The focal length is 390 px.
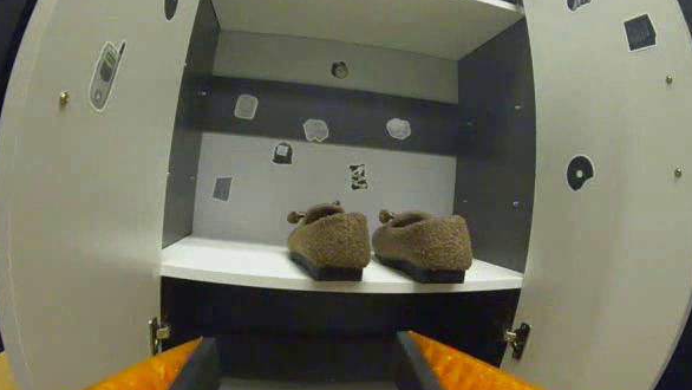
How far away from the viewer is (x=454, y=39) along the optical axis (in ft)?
2.089

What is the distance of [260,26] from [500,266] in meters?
0.650

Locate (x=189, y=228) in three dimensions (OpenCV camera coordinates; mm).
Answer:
(-287, 74, 652)

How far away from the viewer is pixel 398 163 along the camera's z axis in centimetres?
74.6

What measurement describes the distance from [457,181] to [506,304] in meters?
0.315

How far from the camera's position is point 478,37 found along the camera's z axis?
60.6cm

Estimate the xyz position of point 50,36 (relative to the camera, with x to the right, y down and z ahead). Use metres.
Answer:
(-0.150, -0.092, 0.133)

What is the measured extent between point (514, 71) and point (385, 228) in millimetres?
353

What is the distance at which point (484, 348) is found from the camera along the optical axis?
1.807 feet

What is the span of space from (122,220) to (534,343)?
1.685 feet

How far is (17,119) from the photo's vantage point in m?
0.126

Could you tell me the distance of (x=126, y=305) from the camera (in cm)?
29.3

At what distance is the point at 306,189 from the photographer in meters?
0.718

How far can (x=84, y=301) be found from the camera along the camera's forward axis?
210 mm

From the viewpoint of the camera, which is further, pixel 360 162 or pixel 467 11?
pixel 360 162

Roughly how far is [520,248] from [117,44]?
1.856 feet

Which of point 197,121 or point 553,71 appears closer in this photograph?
point 553,71

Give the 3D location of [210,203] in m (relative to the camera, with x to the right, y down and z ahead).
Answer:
(-0.257, 0.021, 0.686)

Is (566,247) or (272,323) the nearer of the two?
(566,247)

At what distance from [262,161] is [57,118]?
537mm

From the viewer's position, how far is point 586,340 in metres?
0.342
